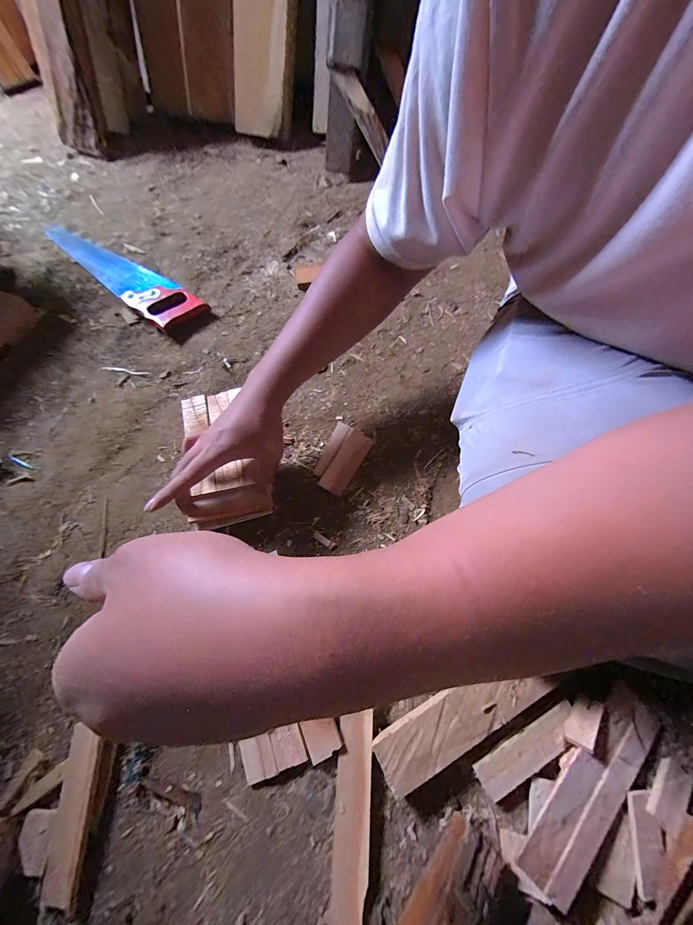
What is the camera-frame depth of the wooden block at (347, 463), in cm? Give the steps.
Edges: (359, 428), (324, 490)
Real span parallel to the image plane ~ 10.4 cm
Apparent span = sqrt((359 - 324)**2 + (490 - 428)**2) = 71 px
Focal length ~ 320 px
Distance from the camera = focal length * real span / apparent span = 320 * 10.4 / 71 = 46.9 cm
